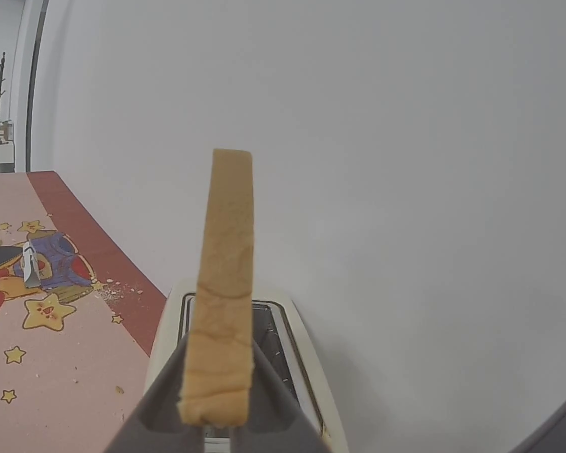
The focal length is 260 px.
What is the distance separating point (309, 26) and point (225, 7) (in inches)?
5.38

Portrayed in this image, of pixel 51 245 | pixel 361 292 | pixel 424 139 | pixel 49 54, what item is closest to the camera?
pixel 424 139

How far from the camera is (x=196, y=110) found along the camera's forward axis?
0.319 metres

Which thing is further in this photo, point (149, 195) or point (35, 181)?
point (35, 181)

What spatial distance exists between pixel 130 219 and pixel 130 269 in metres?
0.100

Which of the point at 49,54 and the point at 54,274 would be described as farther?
the point at 49,54

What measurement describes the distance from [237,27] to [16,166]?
3281 mm

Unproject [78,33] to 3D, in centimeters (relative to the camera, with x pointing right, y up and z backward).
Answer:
(-64.2, 63.6, -53.9)

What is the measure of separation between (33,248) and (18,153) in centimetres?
290.5

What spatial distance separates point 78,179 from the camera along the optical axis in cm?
61.1

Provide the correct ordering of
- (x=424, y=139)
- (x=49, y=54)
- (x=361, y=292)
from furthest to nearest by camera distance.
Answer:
(x=49, y=54) > (x=361, y=292) > (x=424, y=139)

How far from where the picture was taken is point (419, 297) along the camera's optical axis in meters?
0.217

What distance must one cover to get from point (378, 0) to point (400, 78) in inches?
3.06

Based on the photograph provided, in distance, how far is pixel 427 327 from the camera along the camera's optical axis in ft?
0.709

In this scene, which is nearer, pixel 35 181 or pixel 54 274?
pixel 54 274

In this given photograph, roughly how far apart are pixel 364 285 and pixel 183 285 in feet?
0.556

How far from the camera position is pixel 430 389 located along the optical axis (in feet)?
0.715

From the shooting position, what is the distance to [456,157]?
0.186m

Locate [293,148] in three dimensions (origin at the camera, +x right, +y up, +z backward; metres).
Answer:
(0.012, 0.077, -0.257)

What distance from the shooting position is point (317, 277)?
0.874ft

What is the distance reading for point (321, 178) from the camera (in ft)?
0.814

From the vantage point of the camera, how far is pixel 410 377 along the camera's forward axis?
0.749 ft

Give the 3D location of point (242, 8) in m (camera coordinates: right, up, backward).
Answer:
(-0.036, 0.265, -0.252)
